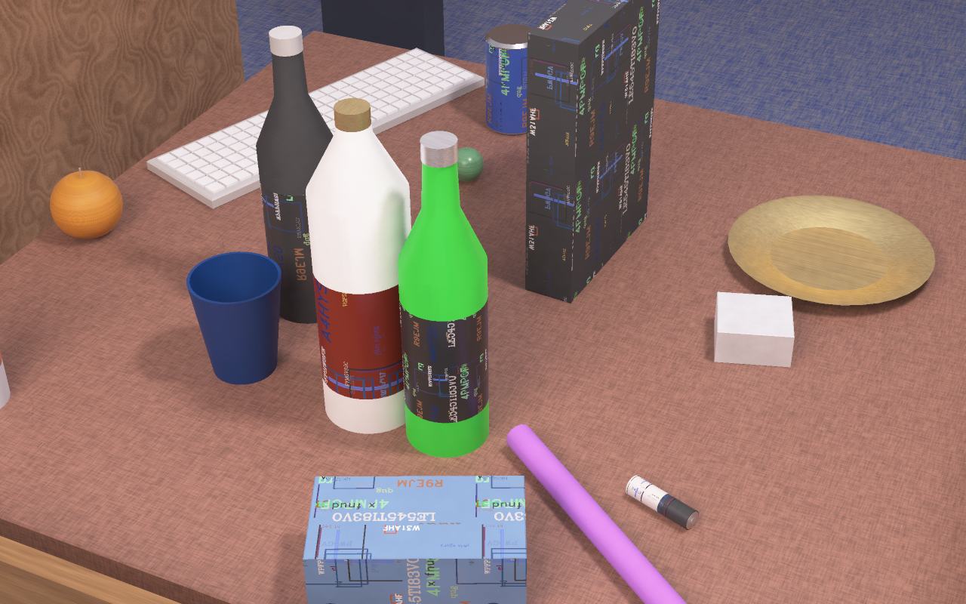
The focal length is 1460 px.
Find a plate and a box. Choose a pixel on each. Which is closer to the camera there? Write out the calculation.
Plate: at (831, 250), depth ≈ 157.6 cm
Box: at (587, 138), depth ≈ 142.1 cm
Depths: 142.1 < 157.6
Closer to the camera: box
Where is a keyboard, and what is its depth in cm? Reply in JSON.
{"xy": [383, 84], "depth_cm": 188.1}
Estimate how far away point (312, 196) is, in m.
1.223
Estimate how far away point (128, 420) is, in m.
1.357
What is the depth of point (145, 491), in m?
1.278
